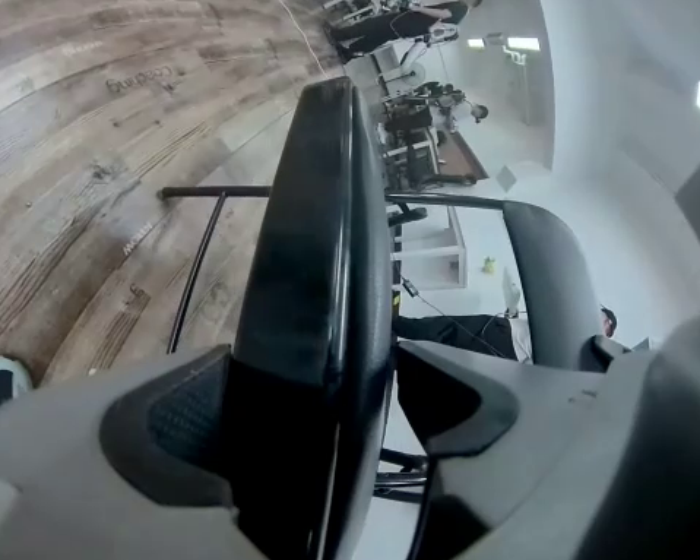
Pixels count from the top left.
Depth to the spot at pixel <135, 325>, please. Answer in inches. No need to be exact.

The spot at pixel <135, 325> sits about 13 inches away.

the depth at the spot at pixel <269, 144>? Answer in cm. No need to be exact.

Depth: 73 centimetres.

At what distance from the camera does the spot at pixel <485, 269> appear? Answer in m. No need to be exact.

I'd estimate 2.20 metres.

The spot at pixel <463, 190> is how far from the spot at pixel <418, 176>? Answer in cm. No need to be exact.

Approximately 69 centimetres.

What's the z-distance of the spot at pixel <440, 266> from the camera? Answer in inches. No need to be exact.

Its depth is about 94 inches.

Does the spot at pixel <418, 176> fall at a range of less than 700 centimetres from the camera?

yes

